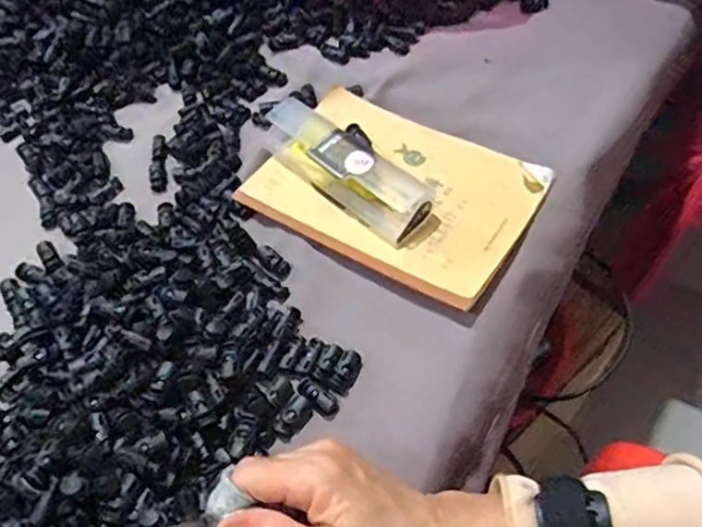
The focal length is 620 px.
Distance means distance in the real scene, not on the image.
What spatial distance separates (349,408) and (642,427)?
732 millimetres

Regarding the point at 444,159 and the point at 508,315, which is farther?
the point at 444,159

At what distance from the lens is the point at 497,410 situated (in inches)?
16.81

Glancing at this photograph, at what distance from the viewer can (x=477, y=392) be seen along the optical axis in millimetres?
409

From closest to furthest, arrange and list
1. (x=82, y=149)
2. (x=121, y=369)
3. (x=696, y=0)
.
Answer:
1. (x=121, y=369)
2. (x=82, y=149)
3. (x=696, y=0)

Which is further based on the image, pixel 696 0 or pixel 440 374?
pixel 696 0

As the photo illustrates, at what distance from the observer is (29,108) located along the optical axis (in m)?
0.580

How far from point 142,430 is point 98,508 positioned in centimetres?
4.7

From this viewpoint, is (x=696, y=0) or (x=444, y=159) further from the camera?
(x=696, y=0)

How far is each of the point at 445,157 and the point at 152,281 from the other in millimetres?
247

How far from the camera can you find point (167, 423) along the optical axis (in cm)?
37.4

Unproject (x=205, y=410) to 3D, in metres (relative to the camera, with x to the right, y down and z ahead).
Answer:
(-0.089, 0.089, 0.378)

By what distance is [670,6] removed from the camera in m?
0.600

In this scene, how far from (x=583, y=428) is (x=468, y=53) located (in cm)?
65.4

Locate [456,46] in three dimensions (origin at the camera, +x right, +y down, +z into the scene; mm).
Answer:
(98, -201, 577)

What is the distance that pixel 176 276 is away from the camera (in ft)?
1.427

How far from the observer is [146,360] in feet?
1.282

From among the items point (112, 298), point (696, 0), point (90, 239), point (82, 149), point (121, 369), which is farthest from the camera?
point (696, 0)

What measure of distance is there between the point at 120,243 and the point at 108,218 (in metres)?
0.035

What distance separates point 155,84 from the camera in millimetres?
593

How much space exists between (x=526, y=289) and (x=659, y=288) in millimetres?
533

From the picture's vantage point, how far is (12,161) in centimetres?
54.9

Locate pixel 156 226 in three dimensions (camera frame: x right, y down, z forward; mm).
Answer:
(-153, -29, 487)
